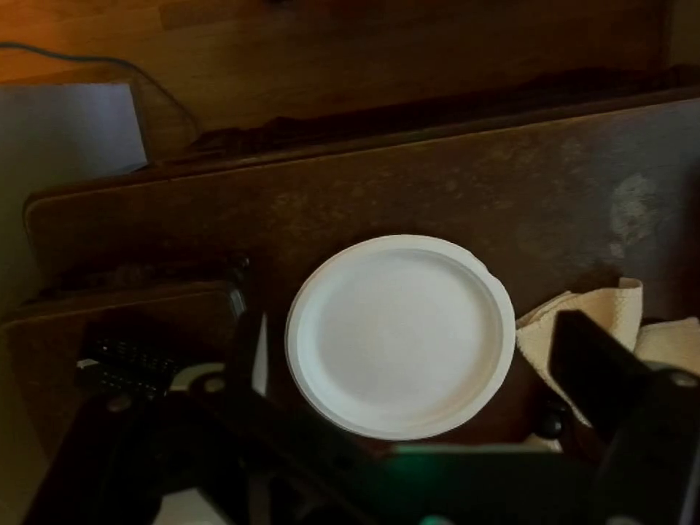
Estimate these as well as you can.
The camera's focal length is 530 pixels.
1. What's the camera depth reading for the cloth near (610, 307)?
58.7 centimeters
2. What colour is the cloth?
Cream or pale yellow
3. Relative to the camera, is the spot at (220, 184) nearer than the spot at (0, 494)? Write 1 for yes and 0 for no.
1
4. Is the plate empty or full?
Empty
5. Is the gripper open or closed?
Open
6. What distance is the spot at (625, 170) from the camera at?
58.0 centimeters
7. Could you work out the distance between the cloth near (610, 307) and the spot at (469, 205)?
18.2 centimeters
